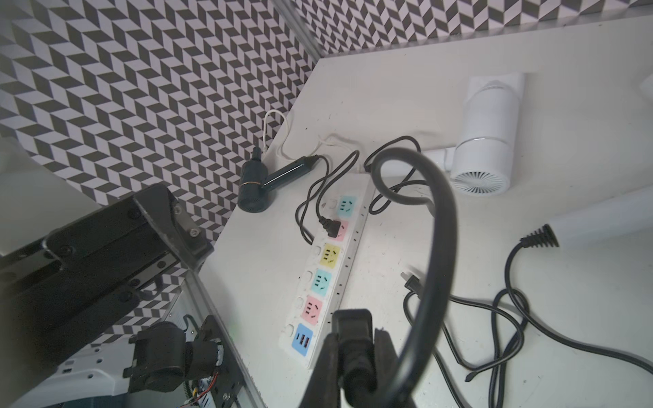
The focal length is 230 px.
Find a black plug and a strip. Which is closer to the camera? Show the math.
Black plug: at (353, 330), depth ≈ 9.2 cm
Strip: at (348, 247), depth ≈ 36.7 cm
Compare the depths: 9.2 < 36.7
Closer to the camera: black plug
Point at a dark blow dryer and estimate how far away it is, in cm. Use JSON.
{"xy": [254, 190], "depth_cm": 53.4}
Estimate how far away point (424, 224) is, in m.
0.336
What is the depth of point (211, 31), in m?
0.532
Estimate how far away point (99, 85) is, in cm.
43.5
